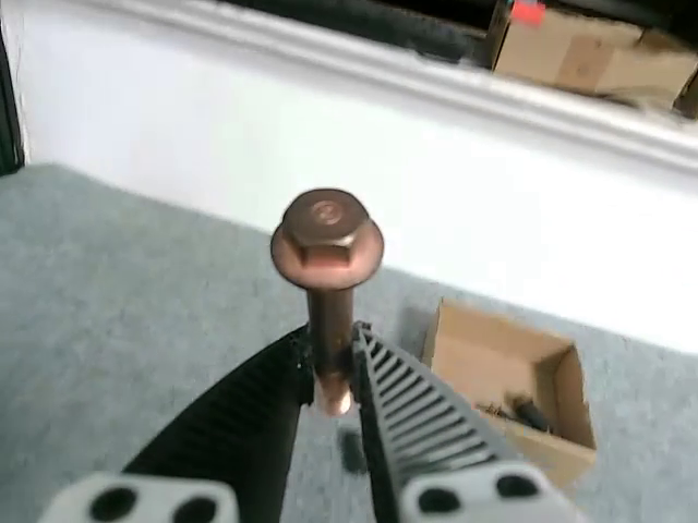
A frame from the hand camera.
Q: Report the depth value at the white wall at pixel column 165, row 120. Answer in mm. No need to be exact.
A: 585 mm.
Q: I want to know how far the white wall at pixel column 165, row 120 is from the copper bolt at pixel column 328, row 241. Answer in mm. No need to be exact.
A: 566 mm.
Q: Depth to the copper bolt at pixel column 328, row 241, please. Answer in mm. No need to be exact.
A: 88 mm.
